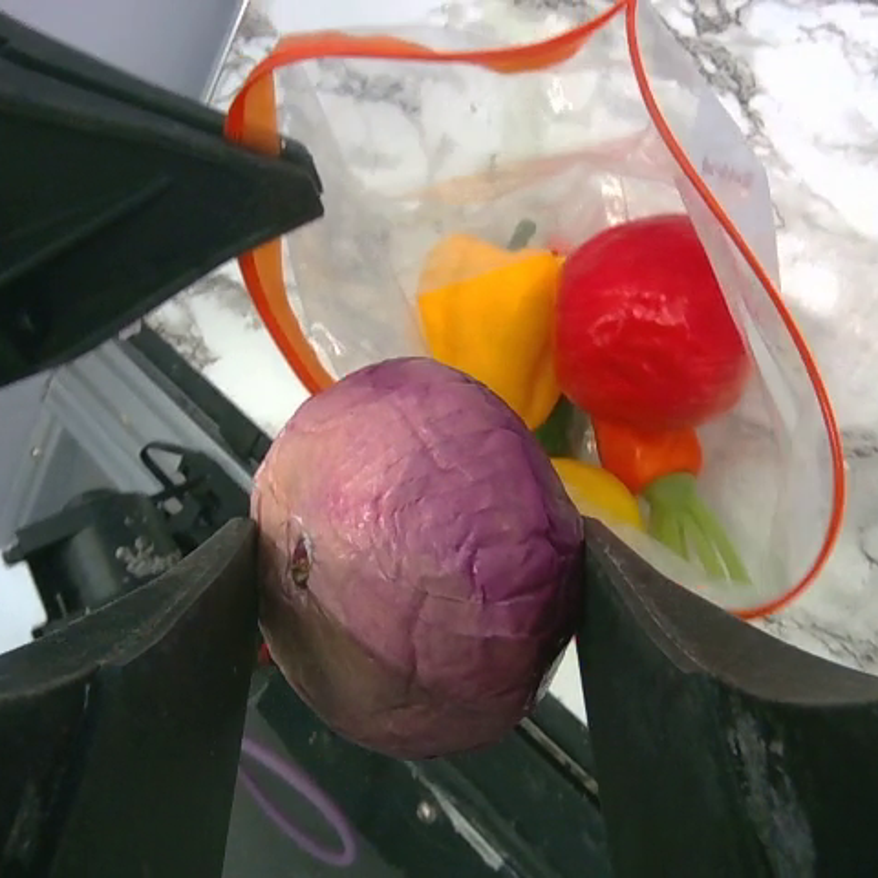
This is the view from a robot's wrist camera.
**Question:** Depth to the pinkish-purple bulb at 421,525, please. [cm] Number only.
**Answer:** 11.3

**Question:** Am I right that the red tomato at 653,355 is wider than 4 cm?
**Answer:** yes

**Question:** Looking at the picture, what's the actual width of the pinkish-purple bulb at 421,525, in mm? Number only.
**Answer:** 57

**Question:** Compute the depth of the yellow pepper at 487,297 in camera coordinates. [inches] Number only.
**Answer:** 11.4

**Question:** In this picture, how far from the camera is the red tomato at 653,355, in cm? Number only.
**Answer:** 23.4

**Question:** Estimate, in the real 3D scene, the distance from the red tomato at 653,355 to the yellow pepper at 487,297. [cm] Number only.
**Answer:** 8.2

